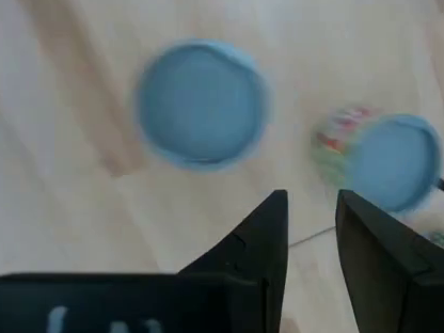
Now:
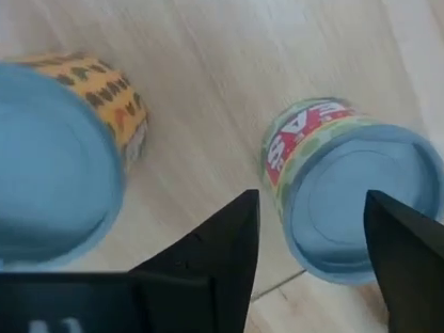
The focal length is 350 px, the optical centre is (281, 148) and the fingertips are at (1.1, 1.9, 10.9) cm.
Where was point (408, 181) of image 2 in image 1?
[416, 162]
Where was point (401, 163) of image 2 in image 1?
[413, 147]
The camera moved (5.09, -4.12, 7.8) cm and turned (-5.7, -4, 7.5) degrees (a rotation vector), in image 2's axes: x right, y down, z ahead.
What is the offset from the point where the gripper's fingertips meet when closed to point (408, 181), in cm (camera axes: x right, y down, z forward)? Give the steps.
In image 1: (416, 162)
Lens distortion: small
Corrected for the turn = (416, 162) rotated by (5.7, 4, -7.5) degrees = (444, 107)
Disparity in y = 107 - 181 = -74 px
Pixels from centre = 107 - 148 = -41 px
Depth = (focal length * move down - pixels from centre * move ahead) / disparity = (350 * (-4.12) - (-41) * 7.8) / (-74) = (-1442 - (-319.8)) / (-74) = -1122.2 / (-74) = 15.2 cm
Right of the camera = (x - centre x) * depth / focal length = (408 - 281) * 15.2 / 350 = 5.5 cm
Down from the camera = (y - centre y) * depth / focal length = (181 - 148) * 15.2 / 350 = 1.4 cm
Offset = (right, down, depth) - fingertips = (5.5, 1.4, 15.2) - (1.1, 1.9, 10.9) = (4.4, -0.5, 4.3) cm
Between the fingers? no
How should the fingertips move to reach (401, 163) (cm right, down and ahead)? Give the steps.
In image 1: (413, 147)
Lens distortion: small
Corrected for the turn = (413, 147) rotated by (5.7, 4, -7.5) degrees = (439, 92)
Disparity in y = 92 - 163 = -71 px
Pixels from centre = 92 - 148 = -56 px
Depth = (focal length * move down - pixels from centre * move ahead) / disparity = (350 * (-4.12) - (-56) * 7.8) / (-71) = (-1442 - (-436.8)) / (-71) = -1005.2 / (-71) = 14.2 cm
Right of the camera = (x - centre x) * depth / focal length = (401 - 281) * 14.2 / 350 = 4.9 cm
Down from the camera = (y - centre y) * depth / focal length = (163 - 148) * 14.2 / 350 = 0.6 cm
Offset = (right, down, depth) - fingertips = (4.9, 0.6, 14.2) - (1.1, 1.9, 10.9) = (3.8, -1.3, 3.3) cm
Between the fingers? no
